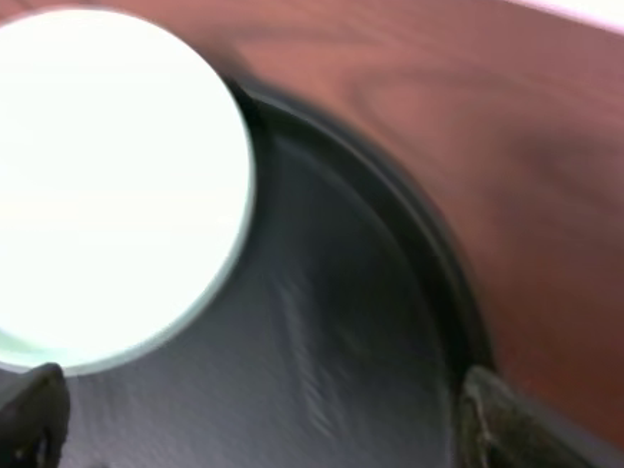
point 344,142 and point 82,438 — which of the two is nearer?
point 82,438

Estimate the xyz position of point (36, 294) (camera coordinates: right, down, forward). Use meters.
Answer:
(-0.142, 0.031, 0.224)

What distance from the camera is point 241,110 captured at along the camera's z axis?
0.857 ft

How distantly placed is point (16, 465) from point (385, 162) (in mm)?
226

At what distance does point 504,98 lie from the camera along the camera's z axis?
0.934 feet

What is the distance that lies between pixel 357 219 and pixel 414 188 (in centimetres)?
3.9

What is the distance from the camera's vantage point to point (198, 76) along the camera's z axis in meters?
0.244

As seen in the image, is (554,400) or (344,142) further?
(344,142)

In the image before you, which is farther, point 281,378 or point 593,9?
point 593,9

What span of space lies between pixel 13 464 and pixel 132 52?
0.745 feet

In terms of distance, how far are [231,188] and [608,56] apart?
9.41 inches

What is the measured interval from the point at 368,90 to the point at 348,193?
73 millimetres

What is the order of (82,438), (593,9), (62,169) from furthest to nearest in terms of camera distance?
(593,9)
(62,169)
(82,438)

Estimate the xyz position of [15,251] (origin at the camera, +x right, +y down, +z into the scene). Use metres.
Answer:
(-0.158, 0.009, 0.229)

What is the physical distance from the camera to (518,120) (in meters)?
0.279

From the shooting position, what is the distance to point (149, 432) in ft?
0.691

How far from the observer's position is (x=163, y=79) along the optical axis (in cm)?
24.8

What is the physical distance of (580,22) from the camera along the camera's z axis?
1.000ft

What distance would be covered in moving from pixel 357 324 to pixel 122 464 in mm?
129

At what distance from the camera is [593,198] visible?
0.264m

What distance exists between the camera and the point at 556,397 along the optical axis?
228mm

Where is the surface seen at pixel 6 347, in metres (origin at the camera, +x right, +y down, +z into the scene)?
(-0.147, 0.055, 0.207)

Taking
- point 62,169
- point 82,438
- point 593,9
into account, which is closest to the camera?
point 82,438
